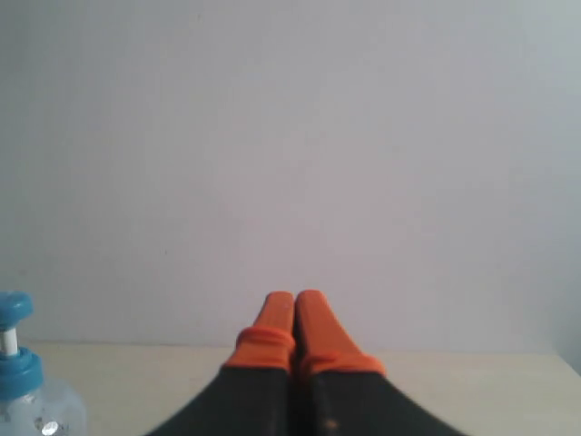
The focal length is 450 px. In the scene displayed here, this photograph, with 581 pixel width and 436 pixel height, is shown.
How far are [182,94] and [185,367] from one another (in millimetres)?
401

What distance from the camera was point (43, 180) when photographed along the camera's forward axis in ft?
2.217

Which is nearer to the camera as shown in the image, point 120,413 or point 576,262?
point 120,413

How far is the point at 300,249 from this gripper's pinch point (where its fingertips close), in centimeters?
57.2

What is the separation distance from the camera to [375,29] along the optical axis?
617mm

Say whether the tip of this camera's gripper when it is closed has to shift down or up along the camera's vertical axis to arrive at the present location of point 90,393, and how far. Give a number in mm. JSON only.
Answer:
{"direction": "down", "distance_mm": 227}

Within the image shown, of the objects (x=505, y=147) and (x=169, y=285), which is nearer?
(x=505, y=147)

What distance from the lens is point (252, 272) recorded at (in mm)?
702

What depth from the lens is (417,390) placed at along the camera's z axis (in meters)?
0.627

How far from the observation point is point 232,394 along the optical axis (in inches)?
2.82

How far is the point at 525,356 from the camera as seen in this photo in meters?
0.720

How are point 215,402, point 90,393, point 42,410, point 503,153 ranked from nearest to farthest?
point 215,402 < point 42,410 < point 90,393 < point 503,153

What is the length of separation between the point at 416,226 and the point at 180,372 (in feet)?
1.345

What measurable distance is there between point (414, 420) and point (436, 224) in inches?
25.33

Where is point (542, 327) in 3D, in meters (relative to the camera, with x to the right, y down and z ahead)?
(0.396, 0.201, 0.707)

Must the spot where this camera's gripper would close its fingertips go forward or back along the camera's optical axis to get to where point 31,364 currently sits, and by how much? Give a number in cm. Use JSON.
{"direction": "forward", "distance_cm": 18.0}

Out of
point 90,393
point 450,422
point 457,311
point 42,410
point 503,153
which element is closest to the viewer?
point 42,410

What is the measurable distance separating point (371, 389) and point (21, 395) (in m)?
0.304

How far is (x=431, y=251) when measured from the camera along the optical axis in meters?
0.684

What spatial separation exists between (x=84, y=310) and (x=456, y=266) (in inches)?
23.06

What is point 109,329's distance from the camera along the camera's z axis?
0.725 m

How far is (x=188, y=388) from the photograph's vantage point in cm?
62.0

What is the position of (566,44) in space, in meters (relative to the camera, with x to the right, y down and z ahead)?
(0.379, -0.211, 0.616)

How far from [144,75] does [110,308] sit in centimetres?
36.6

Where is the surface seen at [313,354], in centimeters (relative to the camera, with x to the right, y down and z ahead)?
(0.5, 2.9, 8.5)

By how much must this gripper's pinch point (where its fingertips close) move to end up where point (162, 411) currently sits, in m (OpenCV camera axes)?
(-0.161, 0.236, 0.453)

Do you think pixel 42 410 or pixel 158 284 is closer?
pixel 42 410
